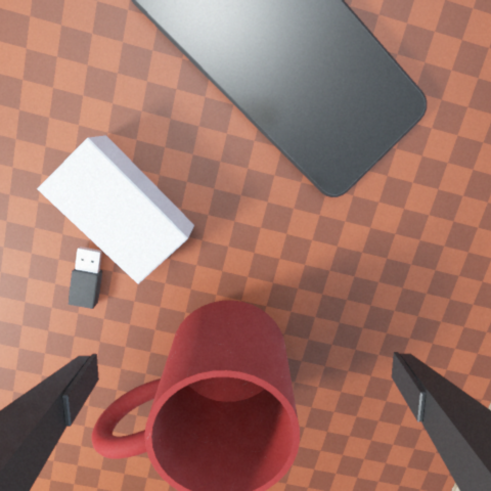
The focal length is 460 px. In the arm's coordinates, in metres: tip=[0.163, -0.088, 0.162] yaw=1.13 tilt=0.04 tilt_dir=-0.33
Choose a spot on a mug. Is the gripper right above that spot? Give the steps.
Mug: at (214, 412)
Where the gripper would land: (246, 248)
Gap right in the picture ≈ -0.019 m
Gap up in the picture ≈ -0.095 m
Picture right, in the arm's axes = (cos(yaw), sin(yaw)) = (cos(1.13), sin(1.13)) = (0.427, 0.904)
Picture up, in the arm's axes = (-sin(yaw), cos(yaw)) = (-0.904, 0.427)
Move = gap right × picture right + gap up × picture up = -0.019 × (0.427, 0.904) + (-0.095) × (-0.904, 0.427) = (0.078, -0.058) m
Goal = tip + move = (0.163, -0.088) + (0.078, -0.058) = (0.241, -0.146) m
Distance to move = √(0.078² + (-0.058)²) = 0.097 m
Lined up (within 0.02 m)? 0.097 ≥ 0.02, so no
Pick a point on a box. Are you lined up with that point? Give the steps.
Box: at (117, 207)
Where the gripper would land: (246, 248)
Gap right in the picture ≈ -0.062 m
Gap up in the picture ≈ 0.030 m
Picture right, in the arm's axes = (cos(yaw), sin(yaw)) = (cos(1.13), sin(1.13)) = (0.427, 0.904)
Picture up, in the arm's axes = (-sin(yaw), cos(yaw)) = (-0.904, 0.427)
Move = gap right × picture right + gap up × picture up = -0.062 × (0.427, 0.904) + 0.030 × (-0.904, 0.427) = (-0.054, -0.043) m
Goal = tip + move = (0.163, -0.088) + (-0.054, -0.043) = (0.109, -0.131) m
Distance to move = √((-0.054)² + (-0.043)²) = 0.069 m
Lined up (within 0.02 m)? 0.069 ≥ 0.02, so no
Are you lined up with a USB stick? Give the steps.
USB stick: at (86, 278)
Where the gripper would land: (246, 248)
Gap right in the picture ≈ -0.087 m
Gap up in the picture ≈ -0.015 m
Picture right, in the arm's axes = (cos(yaw), sin(yaw)) = (cos(1.13), sin(1.13)) = (0.427, 0.904)
Picture up, in the arm's axes = (-sin(yaw), cos(yaw)) = (-0.904, 0.427)
Move = gap right × picture right + gap up × picture up = -0.087 × (0.427, 0.904) + (-0.015) × (-0.904, 0.427) = (-0.024, -0.085) m
Goal = tip + move = (0.163, -0.088) + (-0.024, -0.085) = (0.139, -0.173) m
Distance to move = √((-0.024)² + (-0.085)²) = 0.088 m
Lined up (within 0.02 m)? 0.088 ≥ 0.02, so no
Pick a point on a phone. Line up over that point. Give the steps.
Phone: at (300, 79)
Where the gripper would land: (246, 248)
Gap right in the picture ≈ 0.027 m
Gap up in the picture ≈ 0.089 m
Picture right, in the arm's axes = (cos(yaw), sin(yaw)) = (cos(1.13), sin(1.13)) = (0.427, 0.904)
Picture up, in the arm's axes = (-sin(yaw), cos(yaw)) = (-0.904, 0.427)
Move = gap right × picture right + gap up × picture up = 0.027 × (0.427, 0.904) + 0.089 × (-0.904, 0.427) = (-0.069, 0.062) m
Goal = tip + move = (0.163, -0.088) + (-0.069, 0.062) = (0.094, -0.026) m
Distance to move = √((-0.069)² + 0.062²) = 0.093 m
Lined up to begin with (within 0.02 m)? 0.093 ≥ 0.02, so no
